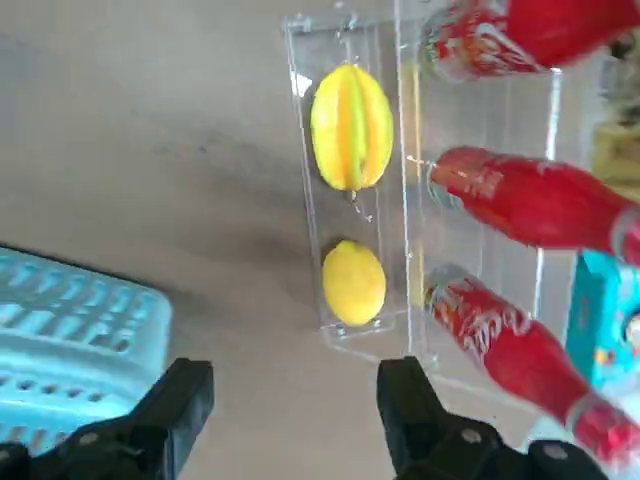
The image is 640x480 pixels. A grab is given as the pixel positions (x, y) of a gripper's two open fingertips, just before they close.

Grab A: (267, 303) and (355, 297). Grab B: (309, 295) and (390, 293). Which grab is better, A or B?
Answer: B

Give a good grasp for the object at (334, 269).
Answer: [[312, 283], [390, 277]]

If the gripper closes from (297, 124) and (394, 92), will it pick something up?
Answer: Yes

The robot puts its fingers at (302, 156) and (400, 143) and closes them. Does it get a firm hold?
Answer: Yes

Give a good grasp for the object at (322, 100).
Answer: [[300, 138], [400, 121]]

